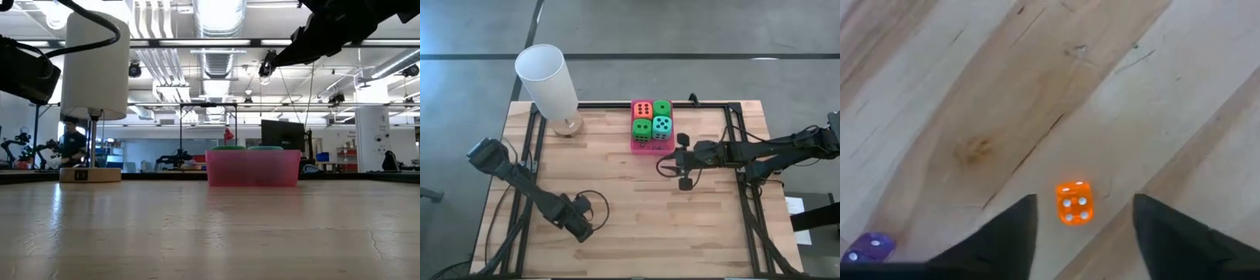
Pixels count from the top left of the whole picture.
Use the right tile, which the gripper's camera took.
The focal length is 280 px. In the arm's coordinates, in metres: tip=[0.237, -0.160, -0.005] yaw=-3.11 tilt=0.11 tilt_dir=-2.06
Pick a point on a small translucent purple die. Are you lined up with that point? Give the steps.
Small translucent purple die: pixel (869, 249)
Where the gripper would land: (1085, 197)
Error right in the image ≈ -0.095 m
Error up in the image ≈ -0.024 m
Image right, in the arm's axes = (cos(yaw), sin(yaw)) = (cos(-3.11), sin(-3.11)) = (-1.000, -0.032)
Image up, in the arm's axes = (-sin(yaw), cos(yaw)) = (0.032, -1.000)
Move = error right · image right + error up · image up = -0.095 · (-1.000, -0.032) + (-0.024) · (0.032, -1.000) = (0.094, 0.027) m
Target = tip + move = (0.237, -0.160) + (0.094, 0.027) = (0.331, -0.133) m
Length of the move = √(0.094² + 0.027²) = 0.098 m
Lined up (within 0.02 m)? 0.098 ≥ 0.02, so no
